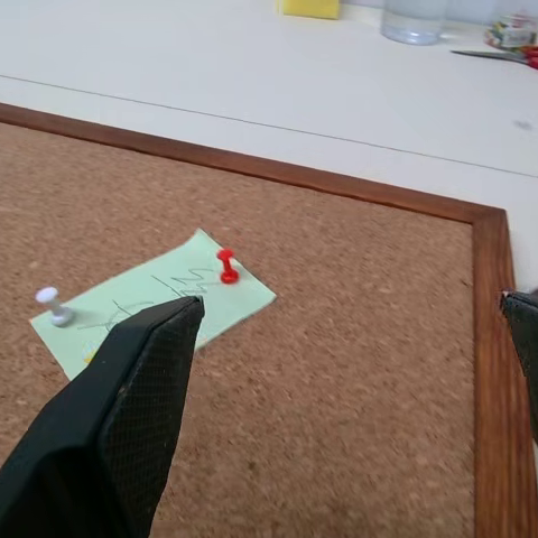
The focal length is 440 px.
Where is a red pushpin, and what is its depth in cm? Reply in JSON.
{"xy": [229, 277], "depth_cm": 17.7}
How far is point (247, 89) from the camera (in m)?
0.356
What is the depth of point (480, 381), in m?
0.151
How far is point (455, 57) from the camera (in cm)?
46.9
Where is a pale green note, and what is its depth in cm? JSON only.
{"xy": [188, 269], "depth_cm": 18.1}
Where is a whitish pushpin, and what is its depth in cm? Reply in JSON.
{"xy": [62, 314], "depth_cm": 15.4}
